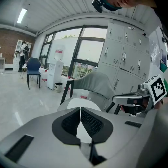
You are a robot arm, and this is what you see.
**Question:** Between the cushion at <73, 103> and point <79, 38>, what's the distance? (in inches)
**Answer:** Around 83.4in, point to point.

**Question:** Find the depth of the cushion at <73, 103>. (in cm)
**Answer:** Depth: 43.8cm.

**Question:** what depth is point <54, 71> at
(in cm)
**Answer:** The camera is 118.7cm from point <54, 71>.

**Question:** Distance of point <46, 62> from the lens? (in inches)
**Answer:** That's 87.1in.

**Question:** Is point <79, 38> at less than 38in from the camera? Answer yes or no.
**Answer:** no

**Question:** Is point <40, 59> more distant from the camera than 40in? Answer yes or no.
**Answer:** yes

